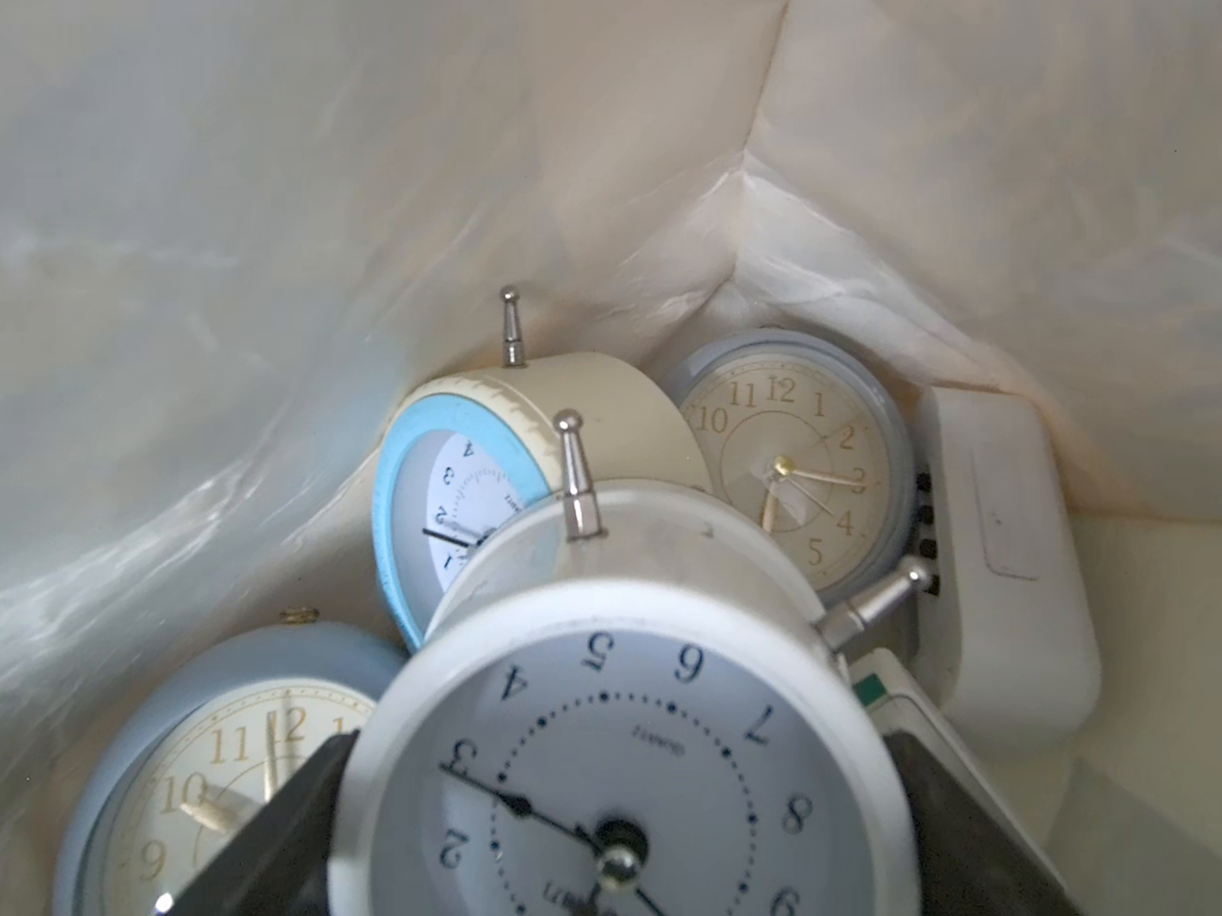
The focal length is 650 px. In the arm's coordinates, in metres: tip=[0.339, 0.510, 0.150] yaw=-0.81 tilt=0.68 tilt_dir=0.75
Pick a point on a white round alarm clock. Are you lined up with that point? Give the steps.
White round alarm clock: pixel (615, 798)
Going straight down, the gripper lands at: (626, 772)
Gap right in the image ≈ -0.001 m
Gap up in the image ≈ 0.001 m
Image right, in the arm's axes = (cos(yaw), sin(yaw)) = (cos(-0.81), sin(-0.81)) = (0.689, -0.724)
Image up, in the arm's axes = (-sin(yaw), cos(yaw)) = (0.724, 0.689)
Move = gap right · image right + gap up · image up = -0.001 · (0.689, -0.724) + 0.001 · (0.724, 0.689) = (0.000, 0.001) m
Goal = tip + move = (0.339, 0.510) + (0.000, 0.001) = (0.339, 0.511) m
Distance to move = √(0.000² + 0.001²) = 0.001 m
Lined up (within 0.02 m)? 0.001 < 0.02, so yes
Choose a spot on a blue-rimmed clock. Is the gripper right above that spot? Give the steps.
Blue-rimmed clock: pixel (437, 497)
Going straight down, the gripper lands at: (626, 772)
Gap right in the image ≈ -0.047 m
Gap up in the image ≈ 0.043 m
Image right, in the arm's axes = (cos(yaw), sin(yaw)) = (cos(-0.81), sin(-0.81)) = (0.689, -0.724)
Image up, in the arm's axes = (-sin(yaw), cos(yaw)) = (0.724, 0.689)
Move = gap right · image right + gap up · image up = -0.047 · (0.689, -0.724) + 0.043 · (0.724, 0.689) = (-0.001, 0.064) m
Goal = tip + move = (0.339, 0.510) + (-0.001, 0.064) = (0.338, 0.574) m
Distance to move = √((-0.001)² + 0.064²) = 0.064 m
Lined up (within 0.02 m)? 0.064 ≥ 0.02, so no
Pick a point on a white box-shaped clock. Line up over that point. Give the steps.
White box-shaped clock: pixel (1005, 560)
Going straight down, the gripper lands at: (626, 772)
Gap right in the image ≈ 0.098 m
Gap up in the image ≈ 0.029 m
Image right, in the arm's axes = (cos(yaw), sin(yaw)) = (cos(-0.81), sin(-0.81)) = (0.689, -0.724)
Image up, in the arm's axes = (-sin(yaw), cos(yaw)) = (0.724, 0.689)
Move = gap right · image right + gap up · image up = 0.098 · (0.689, -0.724) + 0.029 · (0.724, 0.689) = (0.089, -0.051) m
Goal = tip + move = (0.339, 0.510) + (0.089, -0.051) = (0.428, 0.459) m
Distance to move = √(0.089² + (-0.051)²) = 0.103 m
Lined up before moving (within 0.02 m)? 0.103 ≥ 0.02, so no
